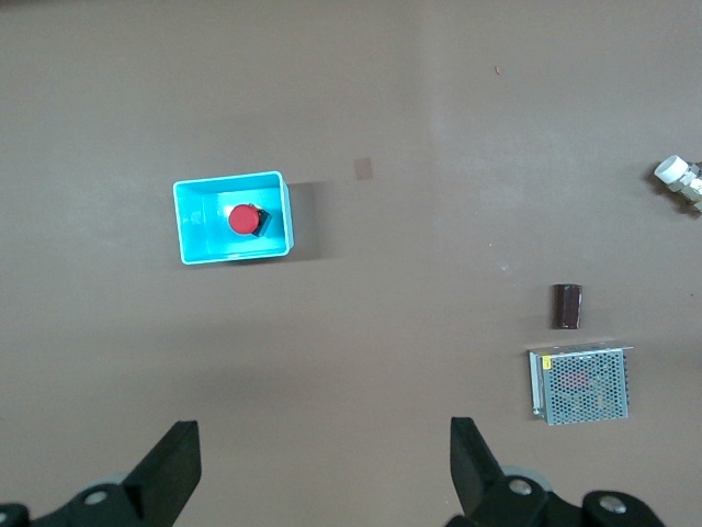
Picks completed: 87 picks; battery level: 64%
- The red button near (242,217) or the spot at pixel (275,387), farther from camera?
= spot at pixel (275,387)
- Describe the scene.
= Several objects are spread out on a plain grey-brown surface, seen from above. There is a bright blue tray with a red-topped item in it, a perforated metal box, a small dark cylinder and a white-capped metallic object cut off by the right edge. Two black gripper fingers show at the bottom.
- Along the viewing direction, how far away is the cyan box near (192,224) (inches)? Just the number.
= 22.8
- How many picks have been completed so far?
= 87 picks
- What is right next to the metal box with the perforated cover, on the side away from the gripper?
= A small dark cylinder
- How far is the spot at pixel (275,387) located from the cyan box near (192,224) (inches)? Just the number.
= 10.3
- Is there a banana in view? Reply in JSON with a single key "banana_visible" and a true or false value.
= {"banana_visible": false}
